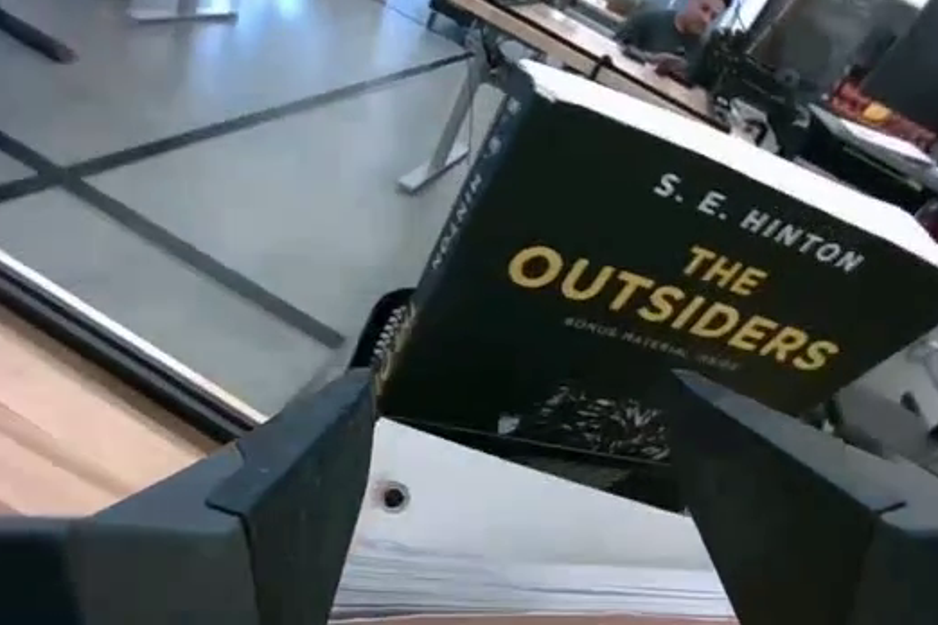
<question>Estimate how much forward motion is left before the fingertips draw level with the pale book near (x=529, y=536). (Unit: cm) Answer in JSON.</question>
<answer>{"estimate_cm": 1.9}</answer>
